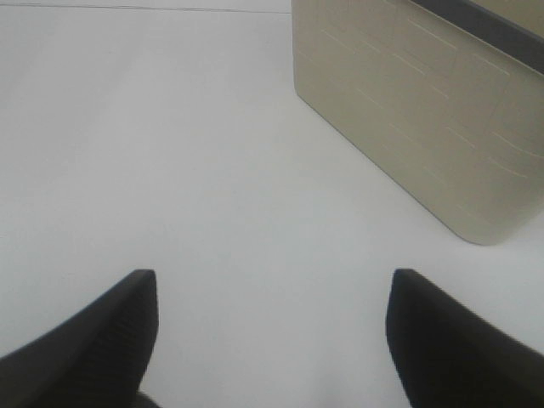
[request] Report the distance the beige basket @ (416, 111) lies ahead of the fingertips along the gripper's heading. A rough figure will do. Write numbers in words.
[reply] eleven inches
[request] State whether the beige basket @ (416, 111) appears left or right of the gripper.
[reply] right
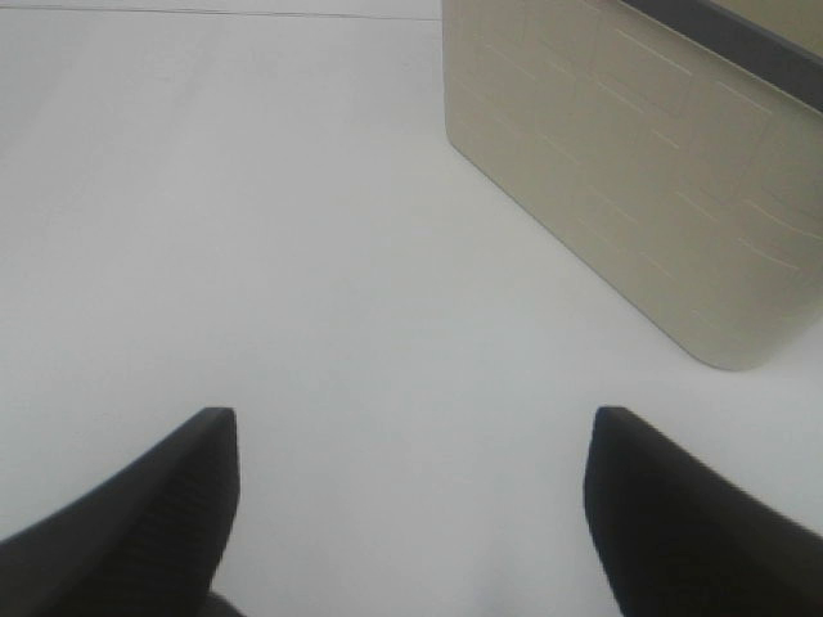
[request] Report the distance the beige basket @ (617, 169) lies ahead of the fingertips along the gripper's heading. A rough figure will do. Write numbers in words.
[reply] eleven inches
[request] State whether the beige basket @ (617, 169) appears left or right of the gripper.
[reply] right
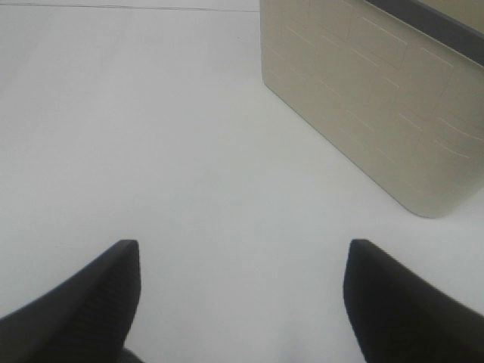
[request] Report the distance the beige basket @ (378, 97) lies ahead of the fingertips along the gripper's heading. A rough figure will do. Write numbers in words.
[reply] ten inches
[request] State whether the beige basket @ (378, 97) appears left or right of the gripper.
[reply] right
